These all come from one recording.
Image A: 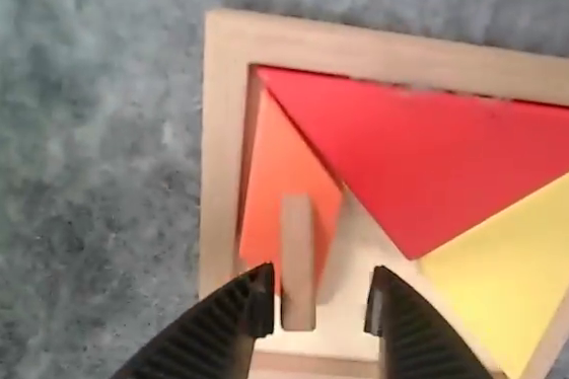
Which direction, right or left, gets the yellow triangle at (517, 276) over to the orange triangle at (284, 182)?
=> Left
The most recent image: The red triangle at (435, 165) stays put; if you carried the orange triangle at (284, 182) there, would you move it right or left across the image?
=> Right
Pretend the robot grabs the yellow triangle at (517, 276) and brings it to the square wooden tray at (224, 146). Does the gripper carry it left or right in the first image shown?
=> Left
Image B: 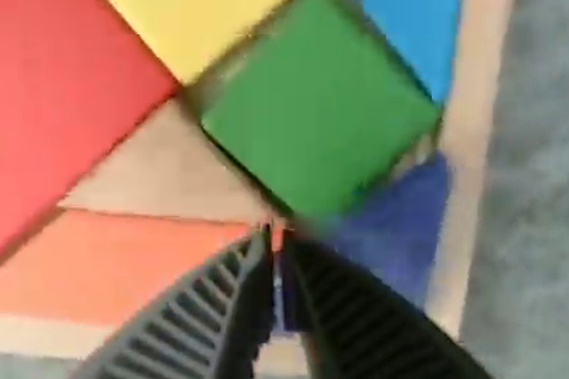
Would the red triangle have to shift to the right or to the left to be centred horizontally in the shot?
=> Right
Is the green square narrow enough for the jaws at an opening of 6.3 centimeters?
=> Yes
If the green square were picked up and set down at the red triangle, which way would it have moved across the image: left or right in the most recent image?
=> Left
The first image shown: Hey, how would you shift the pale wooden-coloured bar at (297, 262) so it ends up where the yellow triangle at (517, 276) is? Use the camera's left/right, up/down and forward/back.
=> Right by 6.5 centimeters, down by 0.6 centimeters, forward by 1.3 centimeters
